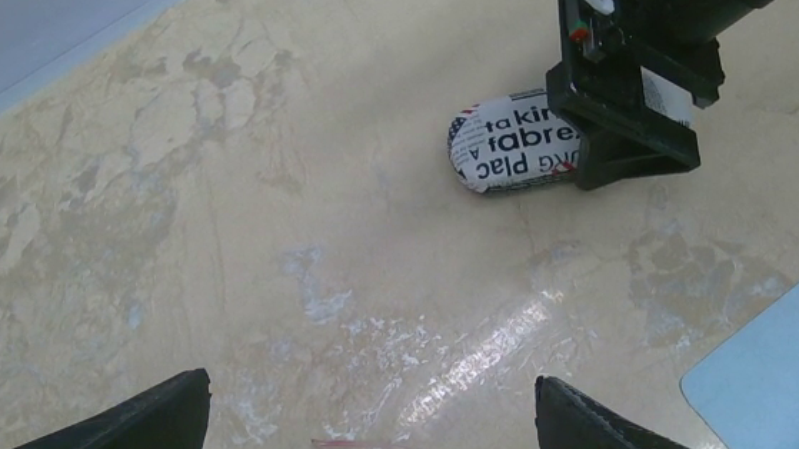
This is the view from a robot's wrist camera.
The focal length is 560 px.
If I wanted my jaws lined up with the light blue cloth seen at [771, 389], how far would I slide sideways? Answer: 23.3 cm to the right
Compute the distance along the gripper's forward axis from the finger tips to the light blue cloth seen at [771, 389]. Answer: 9.9 cm
